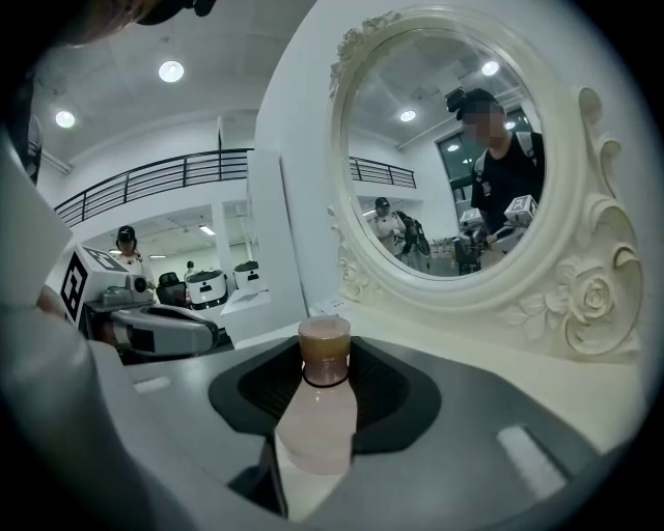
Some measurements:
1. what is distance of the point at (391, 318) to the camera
Estimated at 34.6 cm.
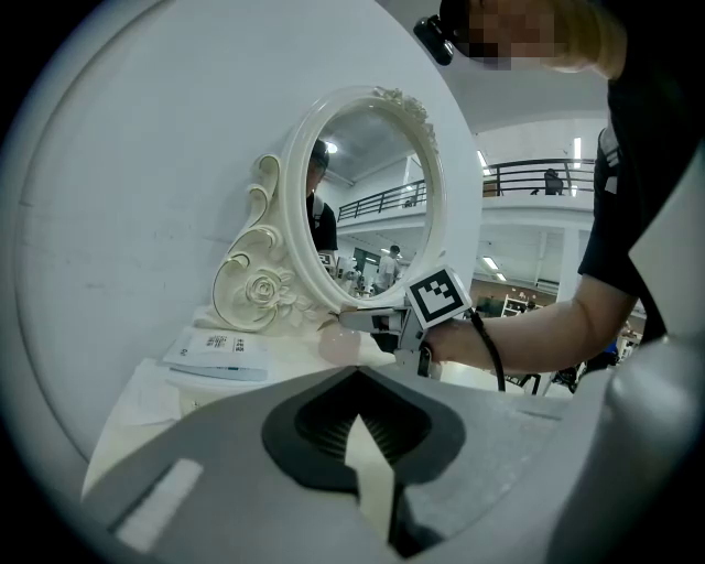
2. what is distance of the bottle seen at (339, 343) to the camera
Estimated at 27.3 cm.
